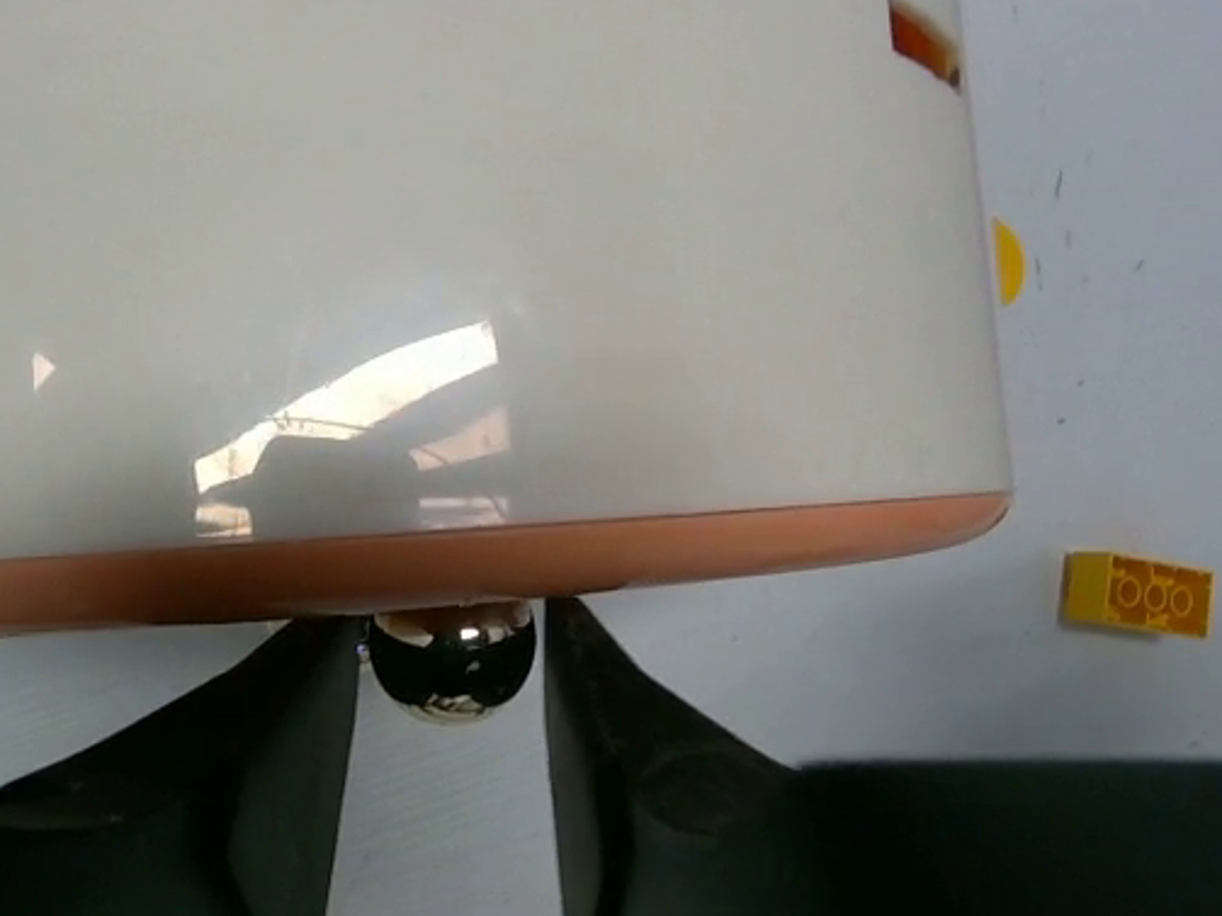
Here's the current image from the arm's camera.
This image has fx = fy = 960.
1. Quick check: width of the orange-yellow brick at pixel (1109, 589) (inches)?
About 1.2 in, judging by the image.
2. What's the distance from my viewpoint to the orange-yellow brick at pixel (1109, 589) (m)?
About 0.417 m.
